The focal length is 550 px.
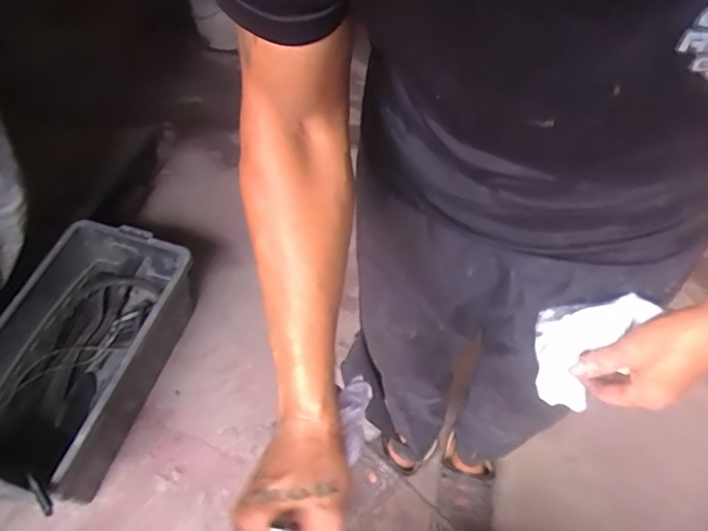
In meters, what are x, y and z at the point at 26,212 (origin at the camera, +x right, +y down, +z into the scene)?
(-0.696, -0.114, 1.125)

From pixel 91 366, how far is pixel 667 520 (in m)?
1.284

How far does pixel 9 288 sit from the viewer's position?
3.761 feet

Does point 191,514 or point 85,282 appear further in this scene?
point 85,282

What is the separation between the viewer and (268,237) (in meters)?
0.417

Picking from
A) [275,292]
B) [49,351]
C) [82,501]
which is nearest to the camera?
[275,292]

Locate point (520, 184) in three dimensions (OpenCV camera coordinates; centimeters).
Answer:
(12.1, -6.0, 41.4)

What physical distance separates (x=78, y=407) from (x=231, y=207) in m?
0.683

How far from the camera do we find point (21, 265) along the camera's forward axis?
3.885 ft

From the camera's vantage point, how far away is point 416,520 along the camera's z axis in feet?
3.621

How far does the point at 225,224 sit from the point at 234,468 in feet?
2.193

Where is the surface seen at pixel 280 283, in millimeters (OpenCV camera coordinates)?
(-57, 13, 422)

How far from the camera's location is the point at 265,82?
368 mm

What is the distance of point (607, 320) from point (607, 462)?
2.704 feet

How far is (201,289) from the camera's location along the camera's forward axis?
139.5 cm

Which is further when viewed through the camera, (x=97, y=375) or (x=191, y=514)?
(x=97, y=375)

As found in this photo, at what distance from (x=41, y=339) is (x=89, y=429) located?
33.1 centimetres

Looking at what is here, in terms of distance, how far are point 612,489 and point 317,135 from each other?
113.3 cm

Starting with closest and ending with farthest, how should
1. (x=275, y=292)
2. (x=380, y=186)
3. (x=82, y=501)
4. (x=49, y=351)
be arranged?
1. (x=275, y=292)
2. (x=380, y=186)
3. (x=82, y=501)
4. (x=49, y=351)

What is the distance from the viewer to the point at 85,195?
140.9cm

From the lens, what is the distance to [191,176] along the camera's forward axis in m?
1.622

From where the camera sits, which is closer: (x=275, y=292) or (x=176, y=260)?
(x=275, y=292)

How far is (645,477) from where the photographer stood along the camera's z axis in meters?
1.221
